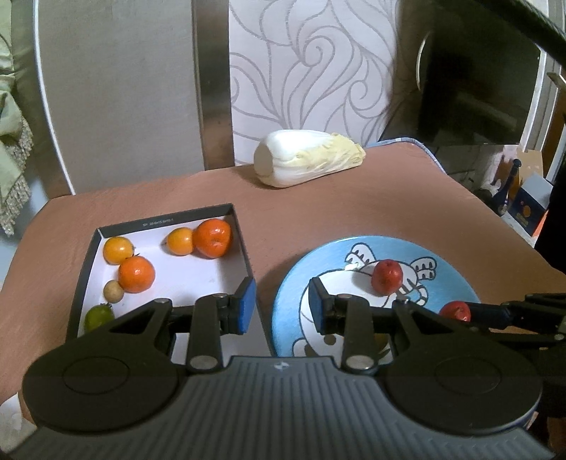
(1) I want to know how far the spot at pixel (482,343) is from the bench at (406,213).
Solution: The distance is about 338mm.
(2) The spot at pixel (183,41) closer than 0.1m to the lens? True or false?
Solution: false
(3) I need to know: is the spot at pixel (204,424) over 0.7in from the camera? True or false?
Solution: true
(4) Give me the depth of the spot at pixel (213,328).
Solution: The camera is 78mm from the spot at pixel (213,328).
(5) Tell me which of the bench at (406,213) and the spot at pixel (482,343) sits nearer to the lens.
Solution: The spot at pixel (482,343) is the nearer one.
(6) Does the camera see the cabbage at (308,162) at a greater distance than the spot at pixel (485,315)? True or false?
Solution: true
